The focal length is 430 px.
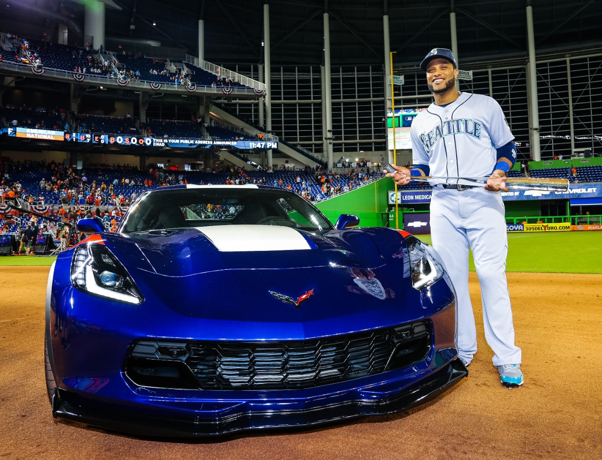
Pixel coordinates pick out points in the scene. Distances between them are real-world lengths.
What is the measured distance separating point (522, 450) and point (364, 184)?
2988 centimetres

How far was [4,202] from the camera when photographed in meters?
8.61

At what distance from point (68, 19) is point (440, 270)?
41885 mm

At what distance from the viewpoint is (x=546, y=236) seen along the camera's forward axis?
21078 mm

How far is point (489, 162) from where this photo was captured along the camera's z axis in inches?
115

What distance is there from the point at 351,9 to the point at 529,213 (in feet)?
79.3

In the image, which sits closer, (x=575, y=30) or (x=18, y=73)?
(x=18, y=73)

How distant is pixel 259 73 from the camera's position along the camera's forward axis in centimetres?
4294

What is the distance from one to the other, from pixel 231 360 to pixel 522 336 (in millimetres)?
3096

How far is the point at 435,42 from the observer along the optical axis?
4147cm

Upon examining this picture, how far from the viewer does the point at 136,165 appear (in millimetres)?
36281

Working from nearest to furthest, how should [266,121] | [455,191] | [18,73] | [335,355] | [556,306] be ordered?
[335,355] < [455,191] < [556,306] < [18,73] < [266,121]

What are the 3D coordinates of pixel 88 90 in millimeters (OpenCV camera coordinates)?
(-16427, -10770, 33500)

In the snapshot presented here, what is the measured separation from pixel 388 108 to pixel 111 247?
4071 cm

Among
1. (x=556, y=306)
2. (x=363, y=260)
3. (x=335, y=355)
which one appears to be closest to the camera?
(x=335, y=355)

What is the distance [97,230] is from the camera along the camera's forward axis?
9.68 feet

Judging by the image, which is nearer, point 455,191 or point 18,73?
point 455,191

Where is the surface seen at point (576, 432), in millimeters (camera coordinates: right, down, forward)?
(1257, 921, 1973)

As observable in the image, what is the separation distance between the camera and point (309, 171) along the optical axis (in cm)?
3962

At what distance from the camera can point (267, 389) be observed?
1.66 m

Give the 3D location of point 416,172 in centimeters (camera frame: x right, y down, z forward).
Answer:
(86, -43, 321)

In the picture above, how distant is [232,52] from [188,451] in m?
45.1

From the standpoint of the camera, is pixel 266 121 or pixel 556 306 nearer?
pixel 556 306
